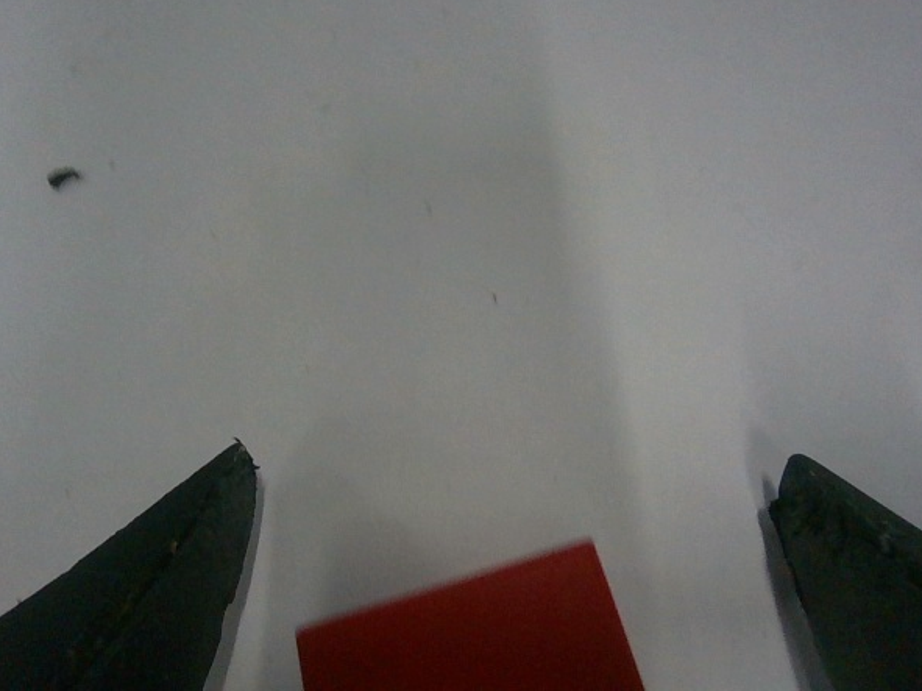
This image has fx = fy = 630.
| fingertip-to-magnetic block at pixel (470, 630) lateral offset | left by 0.7 cm |
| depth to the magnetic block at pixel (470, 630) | 7.6 cm |
